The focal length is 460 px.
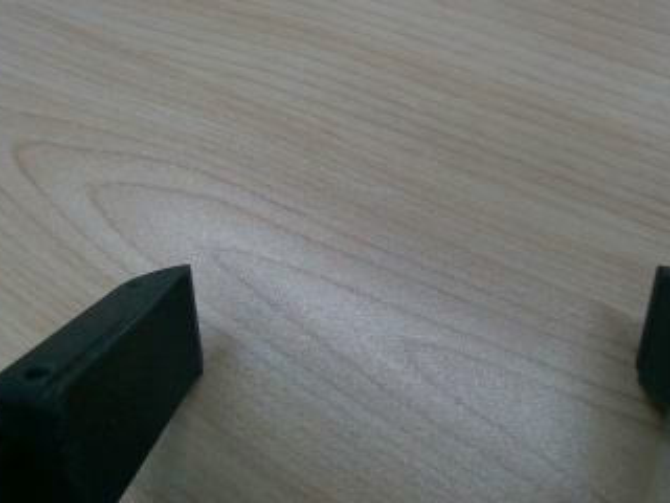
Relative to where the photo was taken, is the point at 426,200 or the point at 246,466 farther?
the point at 426,200

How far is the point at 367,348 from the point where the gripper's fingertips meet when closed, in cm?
2.4

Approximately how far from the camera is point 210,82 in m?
0.14

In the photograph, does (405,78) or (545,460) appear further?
(405,78)

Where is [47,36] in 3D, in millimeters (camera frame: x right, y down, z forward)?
(-90, -68, 152)

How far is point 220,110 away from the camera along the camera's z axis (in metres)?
0.13

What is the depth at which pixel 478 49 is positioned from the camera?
13.6 cm

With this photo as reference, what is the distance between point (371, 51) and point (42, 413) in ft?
0.41

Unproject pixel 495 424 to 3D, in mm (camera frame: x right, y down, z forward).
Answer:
(32, 34, 87)

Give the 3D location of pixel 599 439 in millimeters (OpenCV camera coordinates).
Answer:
(52, 37, 84)

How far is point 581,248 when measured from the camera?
0.337 ft

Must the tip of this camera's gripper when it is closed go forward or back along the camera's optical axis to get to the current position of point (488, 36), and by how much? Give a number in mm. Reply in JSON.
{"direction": "forward", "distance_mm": 27}

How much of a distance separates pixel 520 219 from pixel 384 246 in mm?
34

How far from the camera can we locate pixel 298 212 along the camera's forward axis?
11.4 cm

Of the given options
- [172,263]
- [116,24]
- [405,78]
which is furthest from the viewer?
[116,24]

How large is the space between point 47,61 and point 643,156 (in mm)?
175

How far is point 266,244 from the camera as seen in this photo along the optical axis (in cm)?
11.1

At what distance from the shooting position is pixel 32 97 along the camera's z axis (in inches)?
5.50

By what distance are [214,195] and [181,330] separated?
0.157 ft

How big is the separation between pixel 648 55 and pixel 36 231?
177mm

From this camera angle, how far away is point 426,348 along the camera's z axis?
0.10 meters

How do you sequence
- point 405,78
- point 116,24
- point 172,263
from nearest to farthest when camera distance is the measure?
point 172,263 < point 405,78 < point 116,24

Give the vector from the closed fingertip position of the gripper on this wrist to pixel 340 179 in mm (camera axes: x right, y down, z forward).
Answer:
(-18, -25, 7)

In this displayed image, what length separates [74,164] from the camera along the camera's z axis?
0.13 metres

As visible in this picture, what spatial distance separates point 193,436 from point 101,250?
0.05 metres

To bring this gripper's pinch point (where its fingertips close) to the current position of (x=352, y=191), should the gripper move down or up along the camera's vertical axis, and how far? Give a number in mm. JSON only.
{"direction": "up", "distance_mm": 21}

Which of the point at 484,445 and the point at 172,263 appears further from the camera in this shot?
the point at 172,263
